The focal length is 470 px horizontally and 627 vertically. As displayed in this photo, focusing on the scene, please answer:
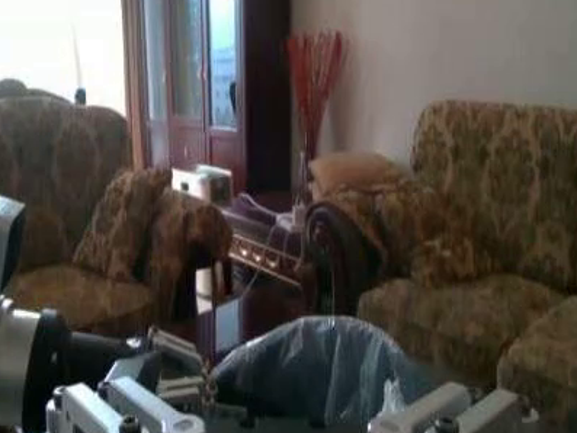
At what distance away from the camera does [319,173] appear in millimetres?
2556

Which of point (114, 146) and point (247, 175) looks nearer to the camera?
point (114, 146)

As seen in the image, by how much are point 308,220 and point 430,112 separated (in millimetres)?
729

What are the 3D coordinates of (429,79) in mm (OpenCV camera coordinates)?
(747, -552, 2599)

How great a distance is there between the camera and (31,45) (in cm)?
374.9

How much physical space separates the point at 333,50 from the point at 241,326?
6.305 ft

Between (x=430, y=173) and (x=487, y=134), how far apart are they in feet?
0.913

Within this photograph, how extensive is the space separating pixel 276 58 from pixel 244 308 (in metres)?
2.013

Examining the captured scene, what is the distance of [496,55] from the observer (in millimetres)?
2342

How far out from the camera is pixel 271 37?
3.184m

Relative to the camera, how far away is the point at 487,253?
205.1 centimetres

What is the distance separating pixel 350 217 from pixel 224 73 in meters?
1.670

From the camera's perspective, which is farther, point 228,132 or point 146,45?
point 146,45

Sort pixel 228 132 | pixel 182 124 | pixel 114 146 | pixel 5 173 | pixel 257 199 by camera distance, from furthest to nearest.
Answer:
pixel 182 124, pixel 228 132, pixel 257 199, pixel 114 146, pixel 5 173

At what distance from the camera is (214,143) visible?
3.401 metres

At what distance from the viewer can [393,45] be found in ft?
8.988

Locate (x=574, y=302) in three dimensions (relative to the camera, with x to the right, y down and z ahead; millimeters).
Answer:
(1007, 229, 1762)

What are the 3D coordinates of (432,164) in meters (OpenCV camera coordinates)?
(0.665, -0.182, 2.272)

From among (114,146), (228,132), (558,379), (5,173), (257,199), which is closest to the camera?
(558,379)

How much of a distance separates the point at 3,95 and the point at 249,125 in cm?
151.8

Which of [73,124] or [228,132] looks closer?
[73,124]

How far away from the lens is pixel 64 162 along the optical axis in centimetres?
205.1

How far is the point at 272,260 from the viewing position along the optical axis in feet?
7.829
